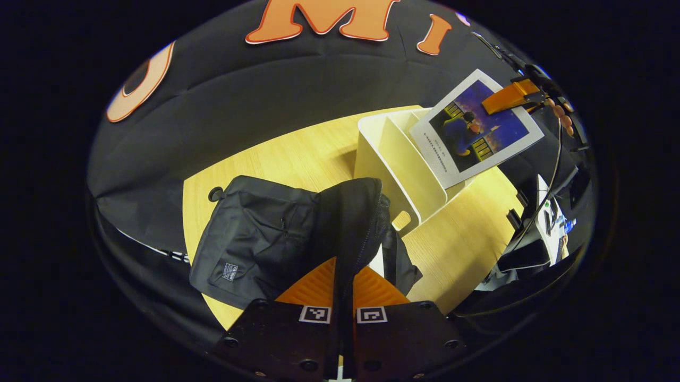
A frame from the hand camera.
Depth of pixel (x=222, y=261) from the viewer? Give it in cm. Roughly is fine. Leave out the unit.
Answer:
24
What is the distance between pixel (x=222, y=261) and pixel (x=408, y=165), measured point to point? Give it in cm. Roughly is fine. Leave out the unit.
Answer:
45
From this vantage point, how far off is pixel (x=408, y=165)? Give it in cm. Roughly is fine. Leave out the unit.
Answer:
35
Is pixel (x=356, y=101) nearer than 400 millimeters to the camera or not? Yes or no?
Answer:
No
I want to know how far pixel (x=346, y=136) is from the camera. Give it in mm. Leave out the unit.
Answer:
547
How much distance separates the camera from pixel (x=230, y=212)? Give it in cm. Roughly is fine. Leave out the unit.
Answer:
30
